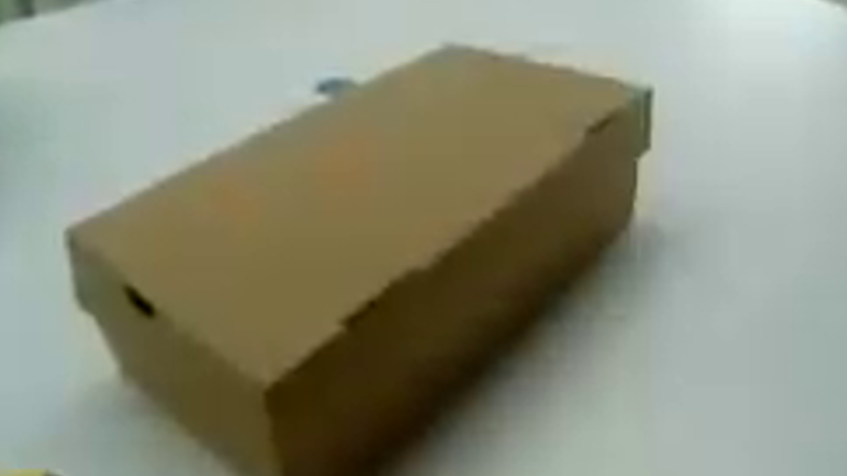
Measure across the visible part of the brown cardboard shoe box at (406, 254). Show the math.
True size ≈ 16.5 cm
Edges: (278, 126), (498, 346)
Size in pixels = √((498 - 278)² + (346 - 126)²) = 311 px
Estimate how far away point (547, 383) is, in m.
0.352
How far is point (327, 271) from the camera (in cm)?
28.5
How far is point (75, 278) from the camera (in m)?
0.315
